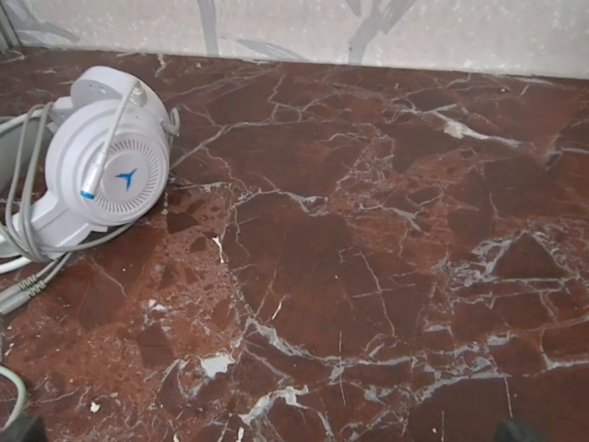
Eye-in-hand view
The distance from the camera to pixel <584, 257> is 32 cm.
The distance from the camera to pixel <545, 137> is 41 cm.
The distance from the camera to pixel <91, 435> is 27 cm.
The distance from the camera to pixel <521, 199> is 36 cm.
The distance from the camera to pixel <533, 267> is 32 cm.
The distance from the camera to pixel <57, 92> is 56 cm.
